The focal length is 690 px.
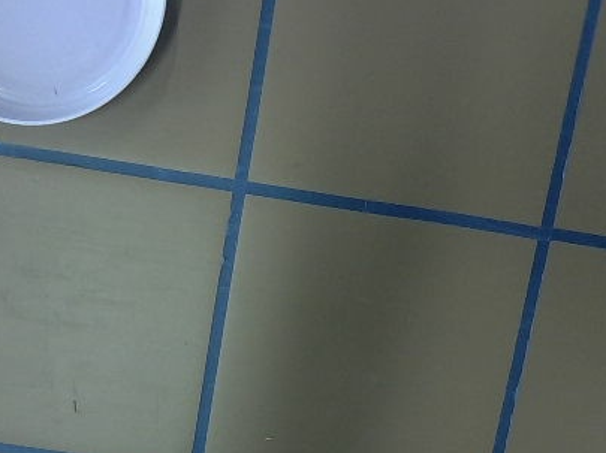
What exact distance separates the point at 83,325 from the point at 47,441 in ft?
0.333

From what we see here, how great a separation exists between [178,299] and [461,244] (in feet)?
0.741

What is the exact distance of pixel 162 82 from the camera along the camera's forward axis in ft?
1.718

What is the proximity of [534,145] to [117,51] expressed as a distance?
326mm

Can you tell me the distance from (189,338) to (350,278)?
0.447ft

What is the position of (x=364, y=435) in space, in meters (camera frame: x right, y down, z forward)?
(0.049, 0.169, 0.559)

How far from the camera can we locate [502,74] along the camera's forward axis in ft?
1.768

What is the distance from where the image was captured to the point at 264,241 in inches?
21.24

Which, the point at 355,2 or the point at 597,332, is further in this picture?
the point at 597,332

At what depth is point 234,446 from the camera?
553 mm

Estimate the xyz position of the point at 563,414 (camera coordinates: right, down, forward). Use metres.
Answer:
(0.210, 0.152, 0.567)

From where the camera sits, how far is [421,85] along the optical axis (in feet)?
1.758

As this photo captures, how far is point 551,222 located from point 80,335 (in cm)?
38.1

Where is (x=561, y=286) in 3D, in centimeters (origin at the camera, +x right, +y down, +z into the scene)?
(20.4, 4.7, 55.7)

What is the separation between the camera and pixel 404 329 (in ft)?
1.814

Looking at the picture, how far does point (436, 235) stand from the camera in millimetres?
547

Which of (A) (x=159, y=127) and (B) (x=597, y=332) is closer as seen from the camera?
(A) (x=159, y=127)

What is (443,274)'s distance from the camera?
0.550 m

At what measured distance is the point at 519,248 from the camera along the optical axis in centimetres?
55.2

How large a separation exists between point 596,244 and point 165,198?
338mm
